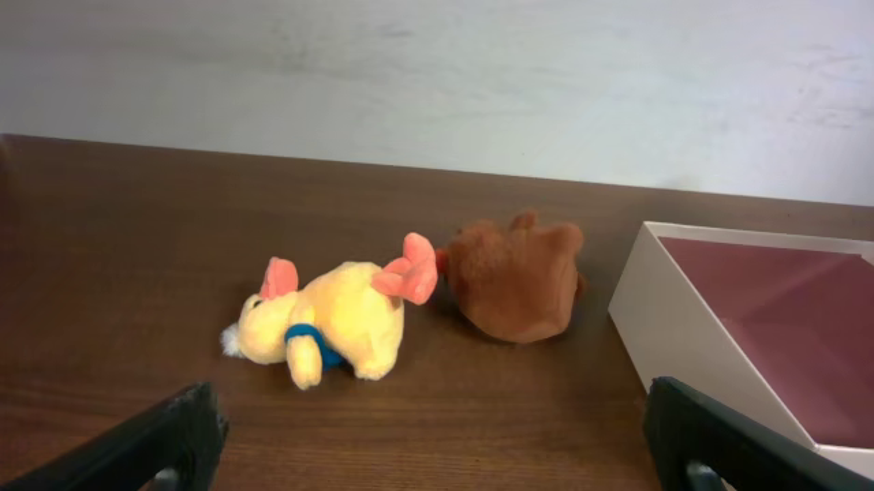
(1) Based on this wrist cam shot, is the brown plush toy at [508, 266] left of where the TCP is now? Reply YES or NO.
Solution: NO
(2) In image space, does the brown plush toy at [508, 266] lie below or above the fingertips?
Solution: above
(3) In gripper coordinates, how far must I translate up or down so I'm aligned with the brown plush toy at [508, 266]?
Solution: down 8.5cm
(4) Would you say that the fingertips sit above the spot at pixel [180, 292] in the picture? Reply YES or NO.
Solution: NO
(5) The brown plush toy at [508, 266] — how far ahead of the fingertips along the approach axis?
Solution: 21.8cm
